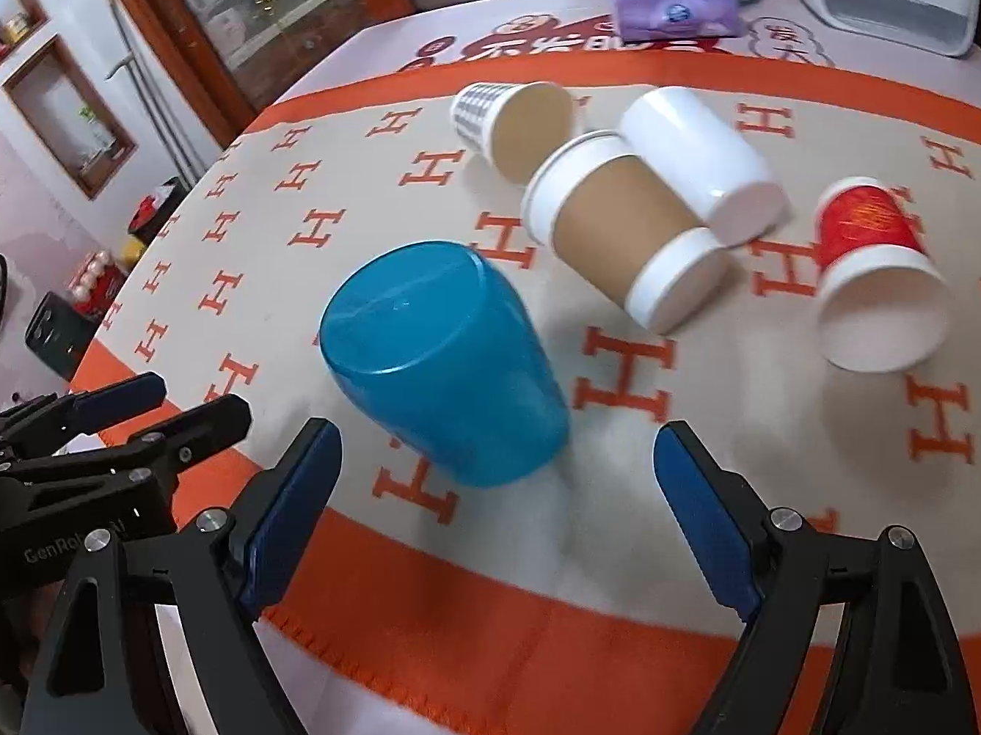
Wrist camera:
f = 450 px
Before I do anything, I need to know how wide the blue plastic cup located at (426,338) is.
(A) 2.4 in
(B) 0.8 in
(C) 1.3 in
(A) 2.4 in
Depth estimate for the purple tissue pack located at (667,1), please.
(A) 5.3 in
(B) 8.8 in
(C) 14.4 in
(C) 14.4 in
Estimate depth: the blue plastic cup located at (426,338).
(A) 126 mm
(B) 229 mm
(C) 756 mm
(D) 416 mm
(A) 126 mm
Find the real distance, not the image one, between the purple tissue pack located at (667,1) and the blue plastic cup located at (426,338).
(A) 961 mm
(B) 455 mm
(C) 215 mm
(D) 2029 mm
(B) 455 mm
